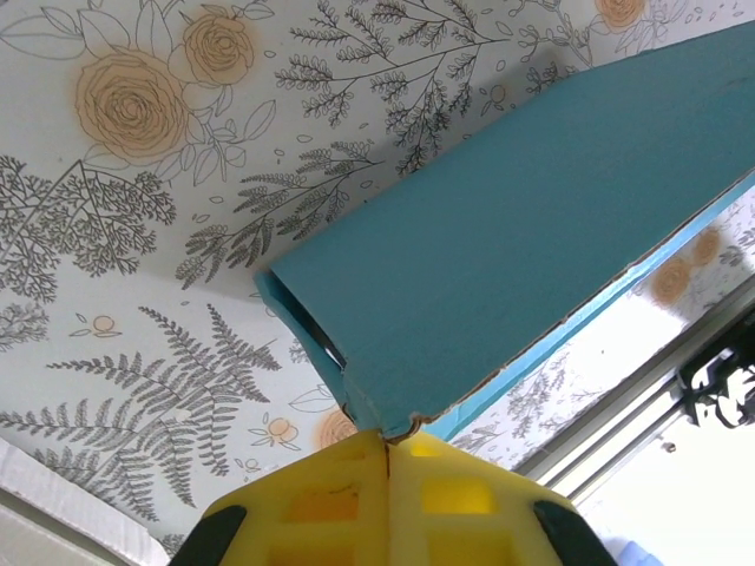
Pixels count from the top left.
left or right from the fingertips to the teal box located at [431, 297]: right
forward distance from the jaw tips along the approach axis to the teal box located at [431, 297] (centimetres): 3.1
